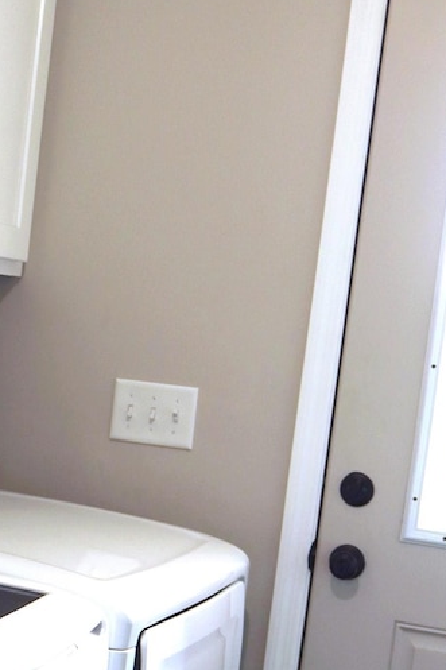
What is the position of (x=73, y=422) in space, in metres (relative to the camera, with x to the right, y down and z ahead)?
(-0.30, 0.17, 2.32)

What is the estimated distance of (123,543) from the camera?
1.91 metres

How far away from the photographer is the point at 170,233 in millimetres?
2289

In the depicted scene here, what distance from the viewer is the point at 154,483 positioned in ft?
7.49

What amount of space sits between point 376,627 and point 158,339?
27.1 inches

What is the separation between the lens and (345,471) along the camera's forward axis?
2207 millimetres

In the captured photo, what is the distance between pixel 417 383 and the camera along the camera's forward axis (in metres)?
2.19

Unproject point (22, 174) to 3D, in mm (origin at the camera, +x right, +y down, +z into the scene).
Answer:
(-382, -304, 2251)

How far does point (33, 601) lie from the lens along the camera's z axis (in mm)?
1514

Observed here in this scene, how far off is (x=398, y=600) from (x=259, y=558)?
27 centimetres

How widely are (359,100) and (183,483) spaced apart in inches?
31.0

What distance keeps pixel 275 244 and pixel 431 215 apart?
29cm

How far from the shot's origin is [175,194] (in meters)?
2.29

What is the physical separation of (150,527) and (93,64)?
35.7 inches

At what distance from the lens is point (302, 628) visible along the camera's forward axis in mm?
2202

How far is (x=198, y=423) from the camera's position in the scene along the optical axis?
2.27m

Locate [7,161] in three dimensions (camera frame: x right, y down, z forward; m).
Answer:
(-0.40, -0.32, 2.19)

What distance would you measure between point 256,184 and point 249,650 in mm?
888
